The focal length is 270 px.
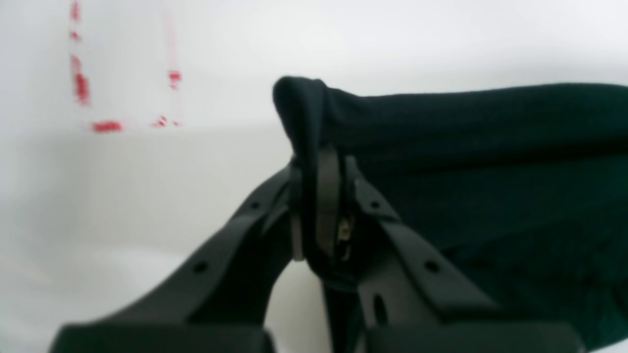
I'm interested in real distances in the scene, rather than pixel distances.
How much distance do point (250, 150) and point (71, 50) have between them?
17.9cm

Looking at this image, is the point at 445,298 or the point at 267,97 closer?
the point at 445,298

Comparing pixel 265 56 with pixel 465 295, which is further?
pixel 265 56

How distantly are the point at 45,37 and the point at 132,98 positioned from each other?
0.10 meters

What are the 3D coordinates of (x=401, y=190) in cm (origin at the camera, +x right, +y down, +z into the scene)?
(5.6, 0.8, 18.3)

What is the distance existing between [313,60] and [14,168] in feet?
0.89

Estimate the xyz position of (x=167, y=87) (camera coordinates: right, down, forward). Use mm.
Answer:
(-127, -77, 221)

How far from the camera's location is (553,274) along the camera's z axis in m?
0.19

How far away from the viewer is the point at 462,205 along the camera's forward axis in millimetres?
185

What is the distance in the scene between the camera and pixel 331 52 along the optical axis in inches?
8.68

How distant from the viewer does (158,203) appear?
8.55 inches

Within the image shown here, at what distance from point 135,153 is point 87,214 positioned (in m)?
0.06

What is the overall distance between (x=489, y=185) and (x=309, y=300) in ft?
0.52

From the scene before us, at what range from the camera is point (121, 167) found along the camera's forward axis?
219mm

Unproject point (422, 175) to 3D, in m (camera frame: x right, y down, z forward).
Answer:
(0.071, -0.003, 0.185)

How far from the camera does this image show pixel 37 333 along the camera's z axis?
0.21 meters

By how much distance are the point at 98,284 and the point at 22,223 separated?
0.09 metres

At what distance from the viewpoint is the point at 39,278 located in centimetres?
21.7

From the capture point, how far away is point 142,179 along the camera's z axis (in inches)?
8.59

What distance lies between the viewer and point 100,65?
223 mm
